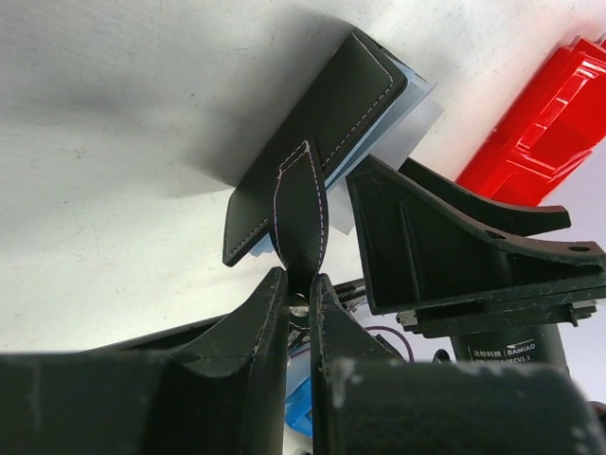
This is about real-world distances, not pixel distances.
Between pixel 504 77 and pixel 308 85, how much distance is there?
9.81 inches

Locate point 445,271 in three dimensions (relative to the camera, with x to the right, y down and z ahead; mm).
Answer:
(67, 21, 191)

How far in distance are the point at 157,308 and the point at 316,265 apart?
17.6 centimetres

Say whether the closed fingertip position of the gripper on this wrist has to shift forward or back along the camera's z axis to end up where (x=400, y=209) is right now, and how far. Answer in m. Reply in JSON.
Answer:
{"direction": "forward", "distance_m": 0.049}

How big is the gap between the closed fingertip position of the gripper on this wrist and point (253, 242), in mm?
44

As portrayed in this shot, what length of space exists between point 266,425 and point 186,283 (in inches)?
8.64

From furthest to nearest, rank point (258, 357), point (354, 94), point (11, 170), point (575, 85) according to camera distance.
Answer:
point (575, 85), point (354, 94), point (11, 170), point (258, 357)

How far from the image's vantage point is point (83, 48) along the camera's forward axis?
12.9 centimetres

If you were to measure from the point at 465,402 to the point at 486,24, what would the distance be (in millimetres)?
309

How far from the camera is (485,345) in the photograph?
8.02 inches

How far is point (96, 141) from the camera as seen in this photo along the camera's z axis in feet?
0.510

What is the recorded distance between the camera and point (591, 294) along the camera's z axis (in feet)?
0.518

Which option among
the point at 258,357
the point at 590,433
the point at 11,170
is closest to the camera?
the point at 590,433

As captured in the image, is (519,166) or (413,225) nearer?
(413,225)

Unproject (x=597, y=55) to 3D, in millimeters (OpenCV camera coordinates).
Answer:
(297, -173, 402)

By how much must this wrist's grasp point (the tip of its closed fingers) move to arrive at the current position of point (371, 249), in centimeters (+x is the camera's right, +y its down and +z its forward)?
(3.5, -0.8, 5.7)

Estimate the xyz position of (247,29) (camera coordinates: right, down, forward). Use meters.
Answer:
(-0.022, -0.077, 0.161)

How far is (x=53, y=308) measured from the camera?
210 millimetres

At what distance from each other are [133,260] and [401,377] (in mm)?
215

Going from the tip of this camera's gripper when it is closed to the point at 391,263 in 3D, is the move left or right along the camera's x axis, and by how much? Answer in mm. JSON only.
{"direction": "right", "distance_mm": 45}

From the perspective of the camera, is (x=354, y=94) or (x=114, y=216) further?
(x=114, y=216)

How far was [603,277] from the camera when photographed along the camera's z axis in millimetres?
154

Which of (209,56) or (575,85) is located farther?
(575,85)

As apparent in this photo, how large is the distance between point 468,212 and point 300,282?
154mm

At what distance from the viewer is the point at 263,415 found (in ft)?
0.222

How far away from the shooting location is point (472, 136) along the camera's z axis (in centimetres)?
43.8

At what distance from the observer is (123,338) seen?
0.279 metres
